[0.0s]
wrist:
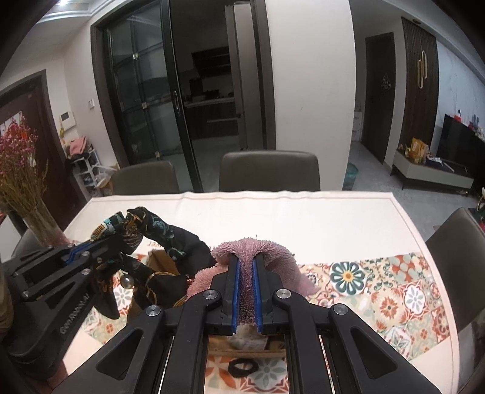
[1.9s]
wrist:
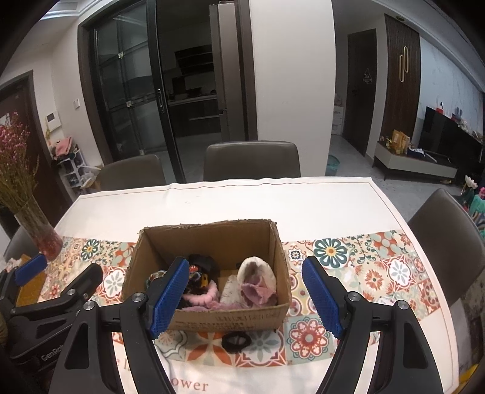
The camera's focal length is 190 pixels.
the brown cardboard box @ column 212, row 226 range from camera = 30.8cm.
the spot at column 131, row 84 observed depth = 112.9cm.
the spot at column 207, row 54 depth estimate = 242.6cm.
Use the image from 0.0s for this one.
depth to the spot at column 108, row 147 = 147.3cm.
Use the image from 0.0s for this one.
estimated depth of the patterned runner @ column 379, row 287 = 32.7cm.
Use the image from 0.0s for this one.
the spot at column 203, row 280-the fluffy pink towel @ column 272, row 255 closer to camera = The fluffy pink towel @ column 272, row 255.
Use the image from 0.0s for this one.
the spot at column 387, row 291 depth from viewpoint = 31.4cm.
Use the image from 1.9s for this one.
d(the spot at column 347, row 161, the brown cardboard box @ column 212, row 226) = 264.8cm.
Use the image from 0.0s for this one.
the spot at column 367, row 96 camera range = 239.4cm.
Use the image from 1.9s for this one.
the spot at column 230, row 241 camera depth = 33.3cm.
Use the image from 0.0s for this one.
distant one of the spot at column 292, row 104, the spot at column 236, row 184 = The spot at column 292, row 104.
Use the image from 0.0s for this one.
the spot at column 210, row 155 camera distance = 277.7cm.
